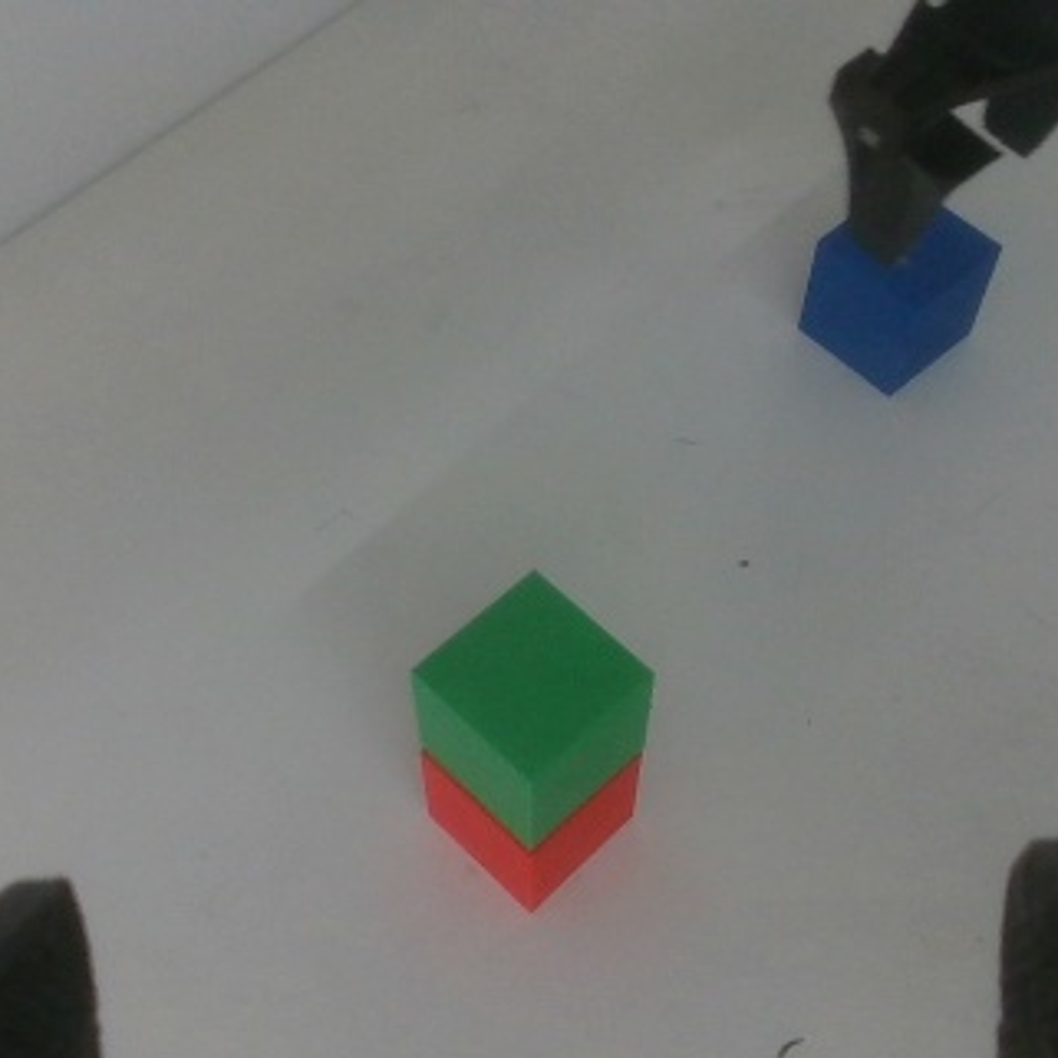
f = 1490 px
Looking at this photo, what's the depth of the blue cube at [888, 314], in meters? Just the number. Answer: 0.581
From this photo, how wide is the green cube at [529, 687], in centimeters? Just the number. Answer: 6.2
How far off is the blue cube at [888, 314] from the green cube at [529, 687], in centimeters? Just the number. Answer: 25.8
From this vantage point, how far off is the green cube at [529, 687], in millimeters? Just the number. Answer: 411
